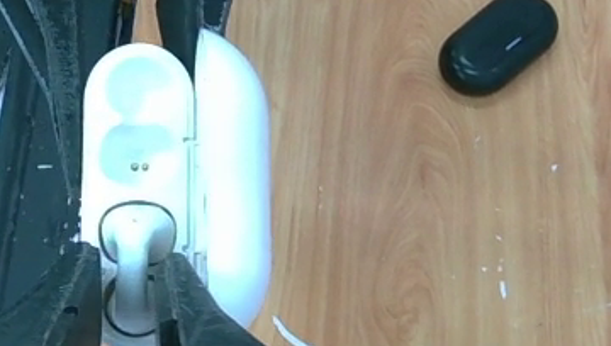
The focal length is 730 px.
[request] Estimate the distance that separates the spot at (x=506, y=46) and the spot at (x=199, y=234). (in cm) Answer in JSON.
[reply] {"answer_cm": 30.4}
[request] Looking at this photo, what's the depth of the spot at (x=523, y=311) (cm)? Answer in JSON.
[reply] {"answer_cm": 39.0}
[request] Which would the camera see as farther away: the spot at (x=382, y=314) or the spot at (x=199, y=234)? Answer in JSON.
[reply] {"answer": "spot at (x=382, y=314)"}
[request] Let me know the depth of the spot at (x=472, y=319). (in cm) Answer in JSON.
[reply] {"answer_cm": 38.9}
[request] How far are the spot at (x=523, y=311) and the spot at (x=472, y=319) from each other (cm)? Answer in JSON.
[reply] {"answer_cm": 2.5}
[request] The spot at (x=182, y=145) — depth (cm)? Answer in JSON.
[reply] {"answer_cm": 15.0}
